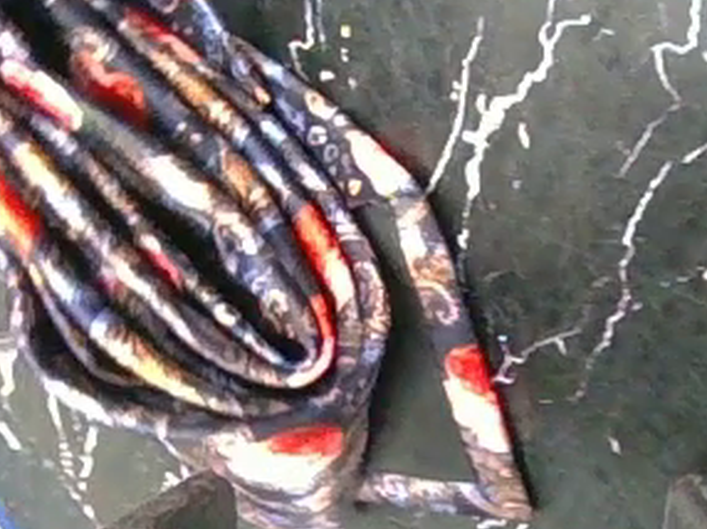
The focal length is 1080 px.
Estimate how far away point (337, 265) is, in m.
0.17
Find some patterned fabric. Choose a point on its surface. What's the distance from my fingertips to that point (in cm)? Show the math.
Where the fingertips would meet: at (444, 496), depth ≈ 14.9 cm
Patterned fabric: at (58, 134), depth ≈ 15.5 cm
Forward = object depth − fingertip depth = 15.5 − 14.9 = 0.6 cm
Right of the fingertips ≈ -5.7 cm
Down from the fingertips ≈ -5.2 cm
Distance = √(forward² + right² + down²) = √(0.6² + (-5.7)² + (-5.2)²) = 7.7 cm
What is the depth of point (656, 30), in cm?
12.8
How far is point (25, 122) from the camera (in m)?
0.15
